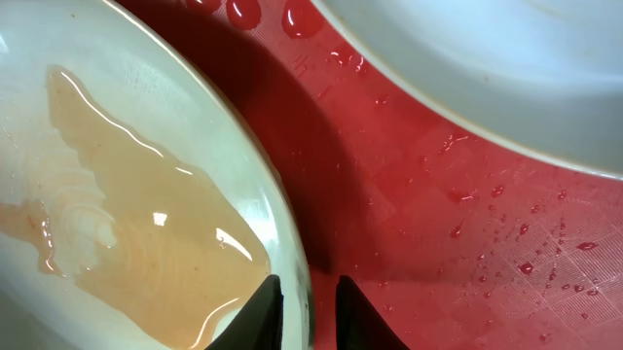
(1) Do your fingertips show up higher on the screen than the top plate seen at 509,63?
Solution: no
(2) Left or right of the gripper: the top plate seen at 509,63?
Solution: right
